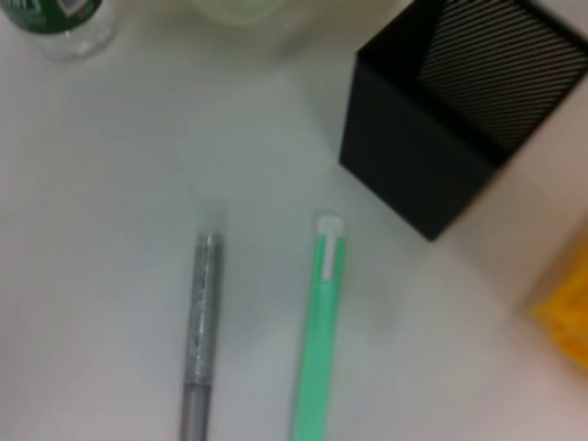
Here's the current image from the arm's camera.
What's the distance to the art knife at [317, 332] from the camera position in inches?
11.4 inches
the surface at [185, 368] further from lens than the surface at [187, 112]
(yes/no)
No
How long would a straight line from the art knife at [317, 332] to the surface at [187, 112] be in inches?
5.9 inches
If I'm looking through this camera, how far away is the surface at [545, 50] in inches?
8.6 inches
Where along the depth axis is the surface at [25, 347], counting from the camera in inches?
11.5 inches
does the surface at [72, 257] exceed 6.8 inches in distance from the camera
(yes/no)
Yes
